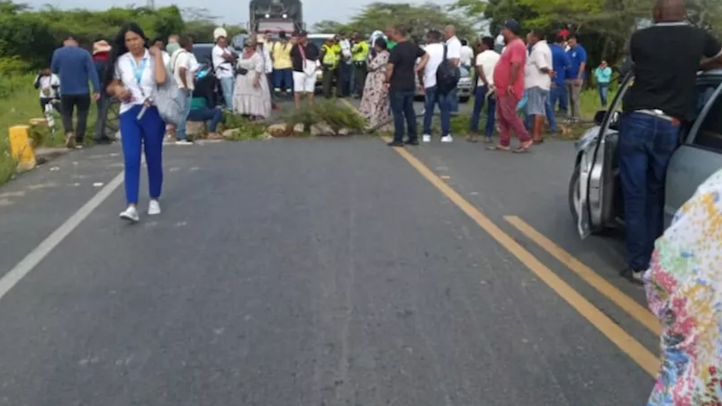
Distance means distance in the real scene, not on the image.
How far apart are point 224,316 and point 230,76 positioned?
14.9 metres

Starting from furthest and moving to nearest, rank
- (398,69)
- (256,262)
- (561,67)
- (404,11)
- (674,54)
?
1. (404,11)
2. (561,67)
3. (398,69)
4. (256,262)
5. (674,54)

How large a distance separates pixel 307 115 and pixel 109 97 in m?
3.31

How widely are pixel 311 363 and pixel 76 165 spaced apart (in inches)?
371

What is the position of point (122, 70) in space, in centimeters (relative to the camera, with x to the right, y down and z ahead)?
(-215, -120, 920)

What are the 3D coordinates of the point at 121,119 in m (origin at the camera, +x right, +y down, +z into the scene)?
(-2.17, -0.76, 9.19)

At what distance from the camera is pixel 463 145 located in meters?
15.4

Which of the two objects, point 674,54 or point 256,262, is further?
point 256,262

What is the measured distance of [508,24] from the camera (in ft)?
45.5

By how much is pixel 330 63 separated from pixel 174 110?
17282 mm

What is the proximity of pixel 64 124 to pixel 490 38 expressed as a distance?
7.00m

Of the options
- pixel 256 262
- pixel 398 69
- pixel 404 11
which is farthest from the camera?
pixel 404 11

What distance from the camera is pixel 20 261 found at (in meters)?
7.81

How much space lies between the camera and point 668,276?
97.3 inches

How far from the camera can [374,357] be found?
17.5ft

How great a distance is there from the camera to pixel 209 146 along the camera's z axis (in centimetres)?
1583

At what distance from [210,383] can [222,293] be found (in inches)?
66.5

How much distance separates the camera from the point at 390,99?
15.2 m

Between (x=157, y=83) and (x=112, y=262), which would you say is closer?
(x=112, y=262)

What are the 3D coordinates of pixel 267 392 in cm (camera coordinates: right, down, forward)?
(-45, 92, 485)

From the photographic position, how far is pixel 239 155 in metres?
14.5

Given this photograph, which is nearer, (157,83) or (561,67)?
(157,83)

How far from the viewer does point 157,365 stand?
5288mm
